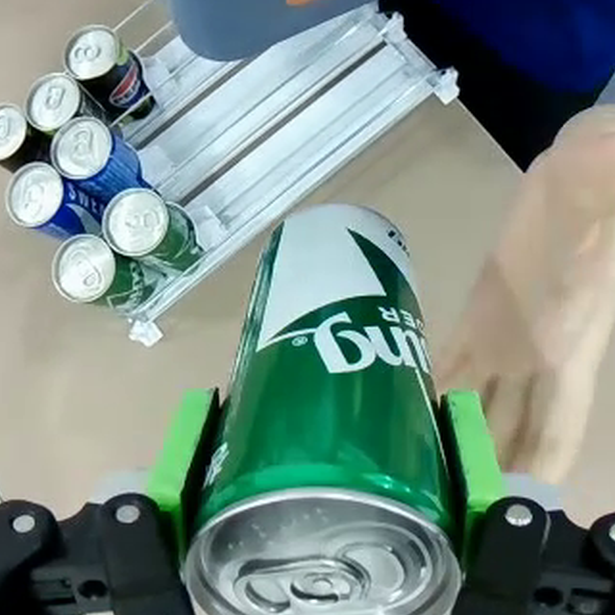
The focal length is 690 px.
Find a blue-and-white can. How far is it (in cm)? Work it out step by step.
Location: (97, 160)
Endpoints: (80, 186), (120, 138)
Apparent size = √((120 − 80)² + (186 − 138)²) = 62 px
Real size ≈ 4.8 cm
Distance from the camera = focal length × real size ÷ apparent size = 690 × 4.8 ÷ 62 = 53.4 cm
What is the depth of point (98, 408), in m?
0.625
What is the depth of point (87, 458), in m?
0.618
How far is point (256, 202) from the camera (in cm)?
64.0
